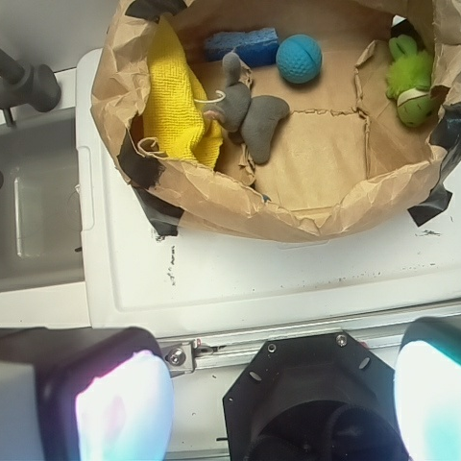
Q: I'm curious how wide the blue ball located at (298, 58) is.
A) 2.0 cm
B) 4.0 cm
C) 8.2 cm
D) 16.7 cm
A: B
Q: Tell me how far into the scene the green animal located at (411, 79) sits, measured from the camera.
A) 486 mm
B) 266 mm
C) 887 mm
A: B
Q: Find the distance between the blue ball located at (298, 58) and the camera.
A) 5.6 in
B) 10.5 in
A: B
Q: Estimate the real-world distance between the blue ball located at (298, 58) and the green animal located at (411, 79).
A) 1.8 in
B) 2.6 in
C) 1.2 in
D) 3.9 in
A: D
